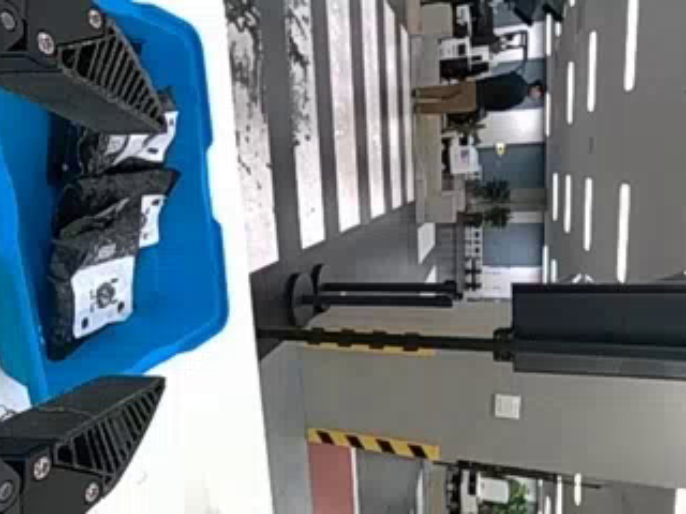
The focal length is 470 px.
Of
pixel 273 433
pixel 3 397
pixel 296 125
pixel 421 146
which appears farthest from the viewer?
pixel 421 146

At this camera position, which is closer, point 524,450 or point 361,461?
point 524,450

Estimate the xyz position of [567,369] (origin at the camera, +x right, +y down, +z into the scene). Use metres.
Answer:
(0.820, 0.413, 1.715)

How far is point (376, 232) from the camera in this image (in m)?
4.574

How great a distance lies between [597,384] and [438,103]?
540.3cm

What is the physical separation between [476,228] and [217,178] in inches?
434.11

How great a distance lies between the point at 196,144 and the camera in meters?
0.477

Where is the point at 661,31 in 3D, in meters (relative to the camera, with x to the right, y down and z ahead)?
(3.179, -2.266, 4.670)

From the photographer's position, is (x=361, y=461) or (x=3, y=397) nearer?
(x=3, y=397)

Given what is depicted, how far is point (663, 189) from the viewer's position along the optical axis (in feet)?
14.962

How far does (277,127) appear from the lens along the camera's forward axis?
2501mm

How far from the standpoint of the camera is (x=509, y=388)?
2429 millimetres

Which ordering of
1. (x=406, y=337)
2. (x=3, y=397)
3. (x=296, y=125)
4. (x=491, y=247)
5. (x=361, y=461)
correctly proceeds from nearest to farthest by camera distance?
(x=3, y=397)
(x=406, y=337)
(x=296, y=125)
(x=361, y=461)
(x=491, y=247)

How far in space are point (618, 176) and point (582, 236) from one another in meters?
2.172

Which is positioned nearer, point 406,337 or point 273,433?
point 406,337

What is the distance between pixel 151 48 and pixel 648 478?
279.9cm

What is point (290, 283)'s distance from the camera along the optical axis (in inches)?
105.47

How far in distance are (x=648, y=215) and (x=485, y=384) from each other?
3657 millimetres

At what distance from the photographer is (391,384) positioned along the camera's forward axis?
2.637 meters

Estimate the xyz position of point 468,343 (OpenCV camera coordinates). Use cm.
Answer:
(44.9, 31.3, 168.0)

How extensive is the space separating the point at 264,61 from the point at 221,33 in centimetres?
185.8

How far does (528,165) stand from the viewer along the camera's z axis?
1064.2 cm

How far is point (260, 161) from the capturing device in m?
2.328
